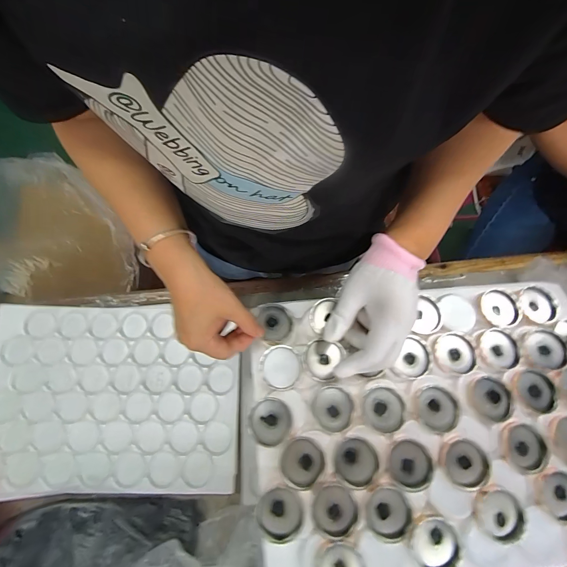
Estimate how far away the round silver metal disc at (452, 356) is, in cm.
35.2
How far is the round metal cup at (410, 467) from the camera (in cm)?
31.3
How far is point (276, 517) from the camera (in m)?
0.294
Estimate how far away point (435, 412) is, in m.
0.325
